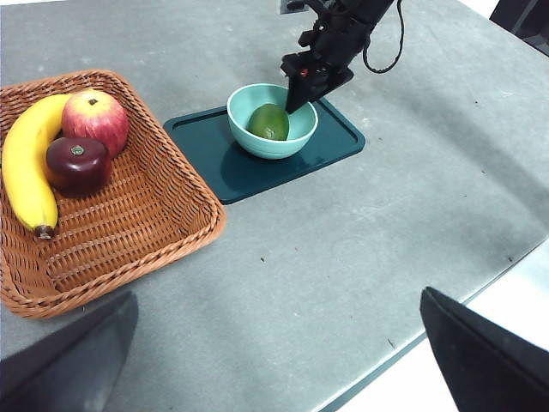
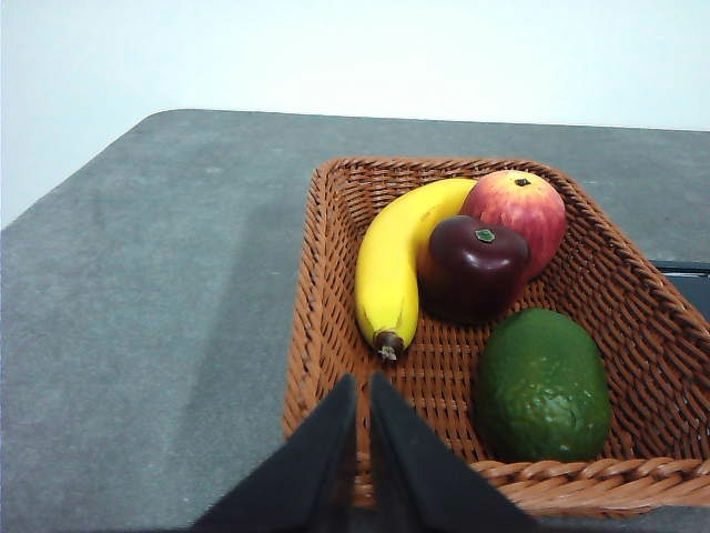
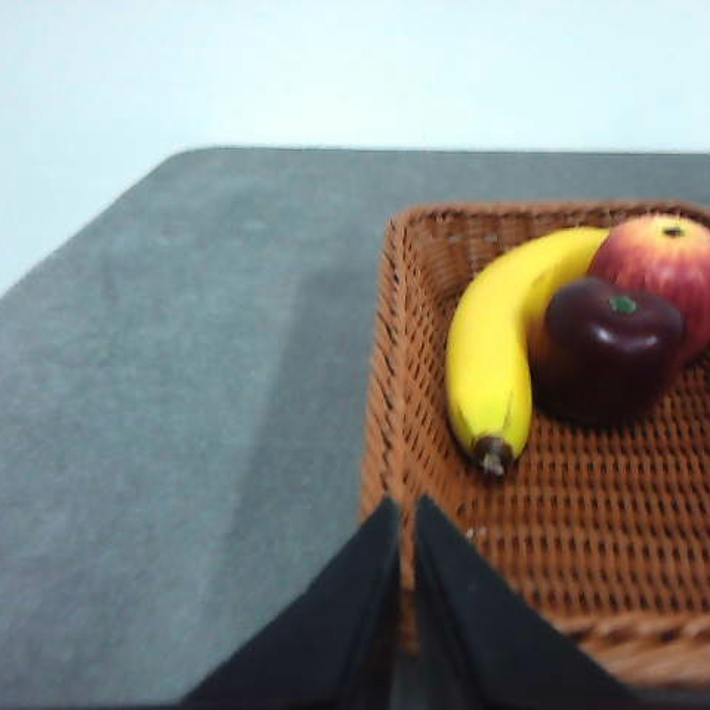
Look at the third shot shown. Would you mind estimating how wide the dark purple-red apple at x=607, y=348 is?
5.4 centimetres wide.

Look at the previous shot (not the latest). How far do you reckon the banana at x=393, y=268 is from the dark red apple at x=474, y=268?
Roughly 4.6 centimetres in a straight line.

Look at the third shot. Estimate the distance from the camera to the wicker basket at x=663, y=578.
Somewhere near 23.7 centimetres.

